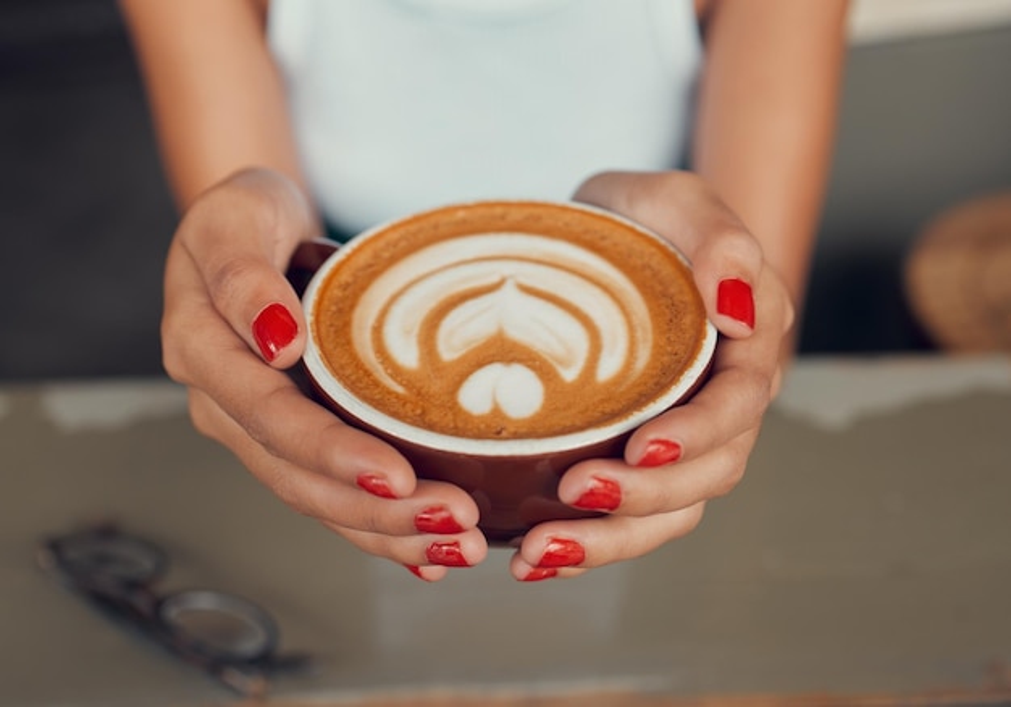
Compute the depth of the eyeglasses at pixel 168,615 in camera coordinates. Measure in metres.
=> Maybe 0.812 m.
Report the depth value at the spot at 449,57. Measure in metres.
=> 0.997 m, roughly.
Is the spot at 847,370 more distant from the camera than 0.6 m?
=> Yes
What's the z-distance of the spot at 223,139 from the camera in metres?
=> 0.962 m, roughly.
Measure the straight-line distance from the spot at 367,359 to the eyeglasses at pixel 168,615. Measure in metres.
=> My estimate is 0.215 m.
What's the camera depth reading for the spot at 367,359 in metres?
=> 0.671 m.
